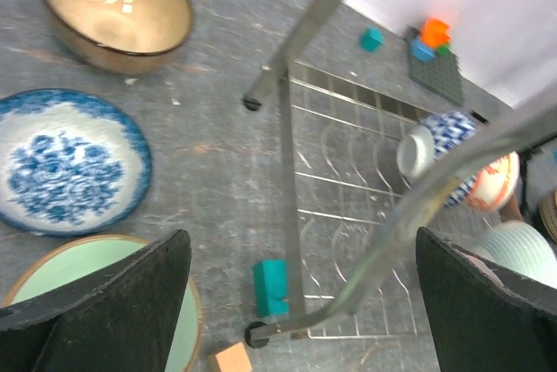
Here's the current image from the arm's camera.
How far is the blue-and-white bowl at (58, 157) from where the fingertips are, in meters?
The blue-and-white bowl at (58, 157) is 0.268 m away.
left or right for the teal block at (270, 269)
I'd say left.
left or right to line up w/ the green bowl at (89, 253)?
The answer is left.
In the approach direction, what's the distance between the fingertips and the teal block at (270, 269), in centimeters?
Roughly 9.4 cm.
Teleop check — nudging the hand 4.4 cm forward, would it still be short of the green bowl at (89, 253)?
Yes
